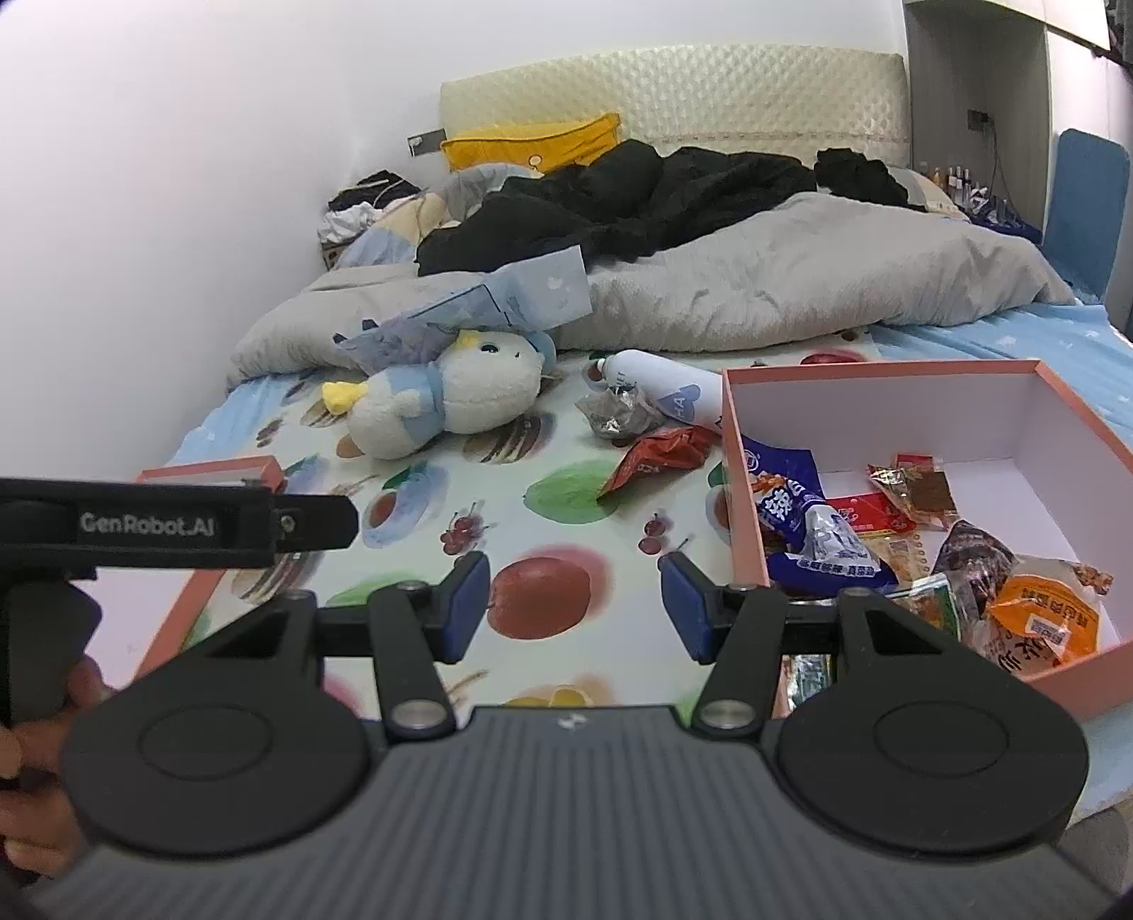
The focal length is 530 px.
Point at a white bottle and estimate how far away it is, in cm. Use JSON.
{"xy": [690, 394], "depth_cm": 52.9}
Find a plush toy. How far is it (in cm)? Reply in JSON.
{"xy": [486, 378], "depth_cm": 55.1}
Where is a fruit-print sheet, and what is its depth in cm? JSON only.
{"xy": [576, 627], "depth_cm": 37.5}
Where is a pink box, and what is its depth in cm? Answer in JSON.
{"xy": [1005, 410], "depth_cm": 39.2}
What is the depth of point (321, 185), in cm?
174.1
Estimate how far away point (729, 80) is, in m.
1.536
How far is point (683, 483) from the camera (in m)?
0.491
